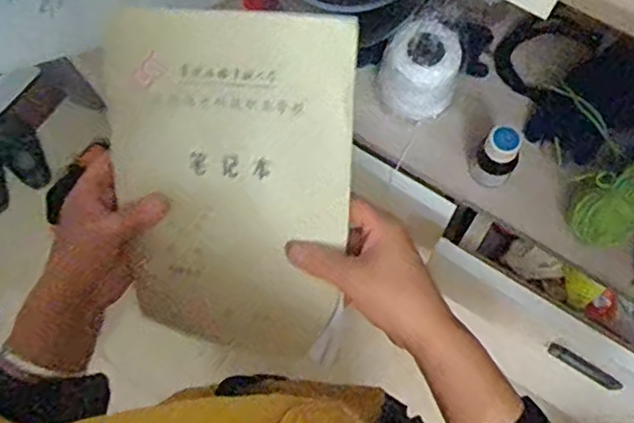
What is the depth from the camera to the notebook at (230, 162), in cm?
45.3
